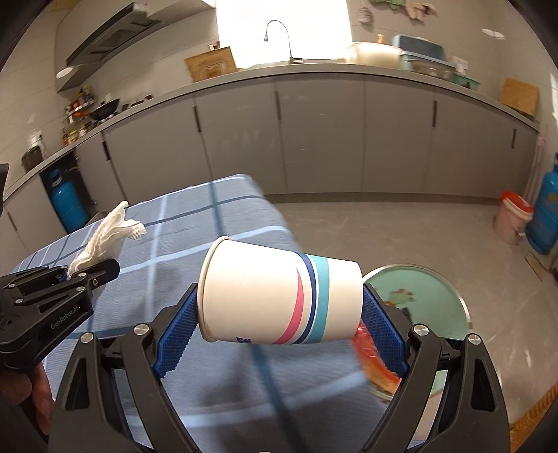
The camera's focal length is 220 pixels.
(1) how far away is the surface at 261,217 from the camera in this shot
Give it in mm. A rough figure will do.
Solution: About 314 mm.
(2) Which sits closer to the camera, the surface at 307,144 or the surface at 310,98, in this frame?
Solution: That's the surface at 310,98.
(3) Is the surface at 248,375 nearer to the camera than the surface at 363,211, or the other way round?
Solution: The surface at 248,375 is the nearer one.
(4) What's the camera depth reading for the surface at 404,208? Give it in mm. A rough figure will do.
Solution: The surface at 404,208 sits about 1113 mm away.
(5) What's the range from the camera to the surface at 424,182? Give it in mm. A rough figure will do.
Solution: About 1042 mm.
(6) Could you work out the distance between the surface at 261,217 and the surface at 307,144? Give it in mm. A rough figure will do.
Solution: My estimate is 832 mm.
